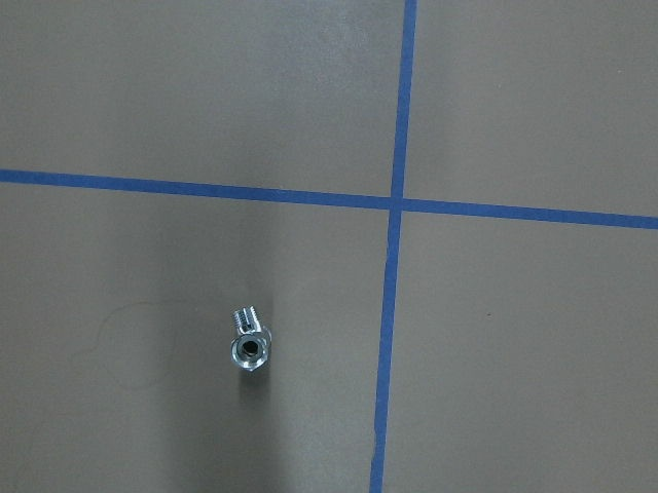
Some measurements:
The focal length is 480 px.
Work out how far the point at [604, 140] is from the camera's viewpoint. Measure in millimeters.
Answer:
approximately 393 millimeters
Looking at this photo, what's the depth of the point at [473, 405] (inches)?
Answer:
approximately 15.2 inches
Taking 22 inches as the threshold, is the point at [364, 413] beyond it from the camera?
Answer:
no
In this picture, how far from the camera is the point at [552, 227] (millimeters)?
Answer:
approximately 391 millimeters
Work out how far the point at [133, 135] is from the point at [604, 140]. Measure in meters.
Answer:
approximately 0.385 meters
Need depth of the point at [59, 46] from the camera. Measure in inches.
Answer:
approximately 15.1 inches
